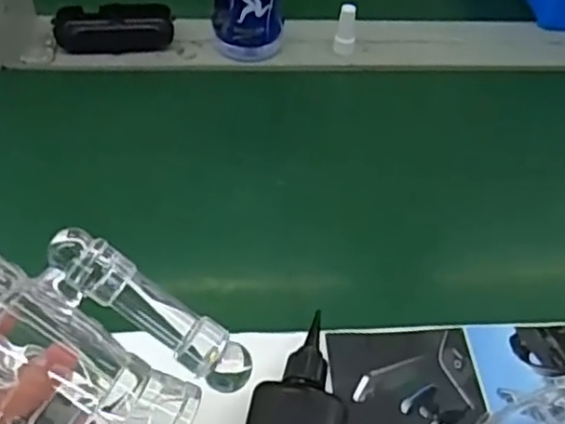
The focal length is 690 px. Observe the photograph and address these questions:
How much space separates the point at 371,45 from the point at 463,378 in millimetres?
370

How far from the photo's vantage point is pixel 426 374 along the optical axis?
1.451 feet

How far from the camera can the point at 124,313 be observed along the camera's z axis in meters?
0.294

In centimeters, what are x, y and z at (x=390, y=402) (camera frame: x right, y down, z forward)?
(6.7, 11.8, 42.8)

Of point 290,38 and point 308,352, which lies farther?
point 290,38

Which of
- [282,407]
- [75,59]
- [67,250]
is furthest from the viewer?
[75,59]

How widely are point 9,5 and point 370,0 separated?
52.7cm

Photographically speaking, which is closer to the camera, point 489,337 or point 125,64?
point 489,337

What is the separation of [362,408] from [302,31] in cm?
39.2

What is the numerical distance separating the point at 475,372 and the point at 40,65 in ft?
1.561

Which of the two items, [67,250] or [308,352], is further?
[308,352]

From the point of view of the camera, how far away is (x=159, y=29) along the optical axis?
2.199ft

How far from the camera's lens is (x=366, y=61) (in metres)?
0.684

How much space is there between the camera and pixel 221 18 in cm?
64.6

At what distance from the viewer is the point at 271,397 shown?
1.326 ft

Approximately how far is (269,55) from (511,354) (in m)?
0.370

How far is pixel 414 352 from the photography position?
45.2cm

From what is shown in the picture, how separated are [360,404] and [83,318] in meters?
0.208

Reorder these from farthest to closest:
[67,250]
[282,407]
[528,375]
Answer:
[528,375] → [282,407] → [67,250]

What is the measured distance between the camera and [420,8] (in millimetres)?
969

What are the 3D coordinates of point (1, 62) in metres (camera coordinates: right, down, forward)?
(-0.257, -0.137, 0.633)

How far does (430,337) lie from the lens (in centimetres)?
45.9

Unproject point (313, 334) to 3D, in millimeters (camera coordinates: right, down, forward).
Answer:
(20, 78, 440)
